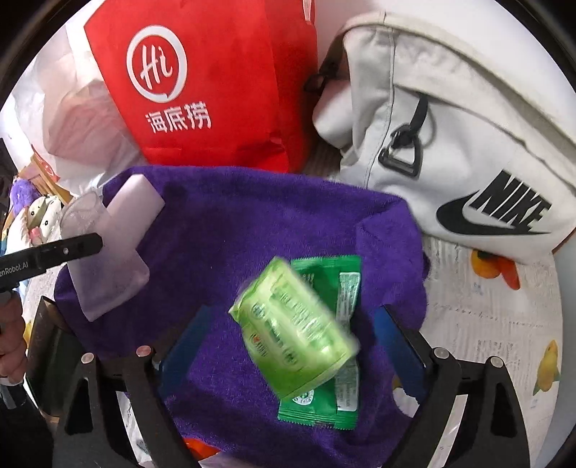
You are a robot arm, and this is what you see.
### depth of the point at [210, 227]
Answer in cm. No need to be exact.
Maybe 20 centimetres.

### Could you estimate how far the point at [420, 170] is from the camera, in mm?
Close to 137 millimetres.

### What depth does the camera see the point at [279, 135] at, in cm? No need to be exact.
17 centimetres.

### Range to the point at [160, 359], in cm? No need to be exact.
Roughly 6 centimetres from the viewpoint.

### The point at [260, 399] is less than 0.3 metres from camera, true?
yes

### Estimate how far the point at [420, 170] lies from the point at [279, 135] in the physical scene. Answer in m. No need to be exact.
0.12 metres or so.

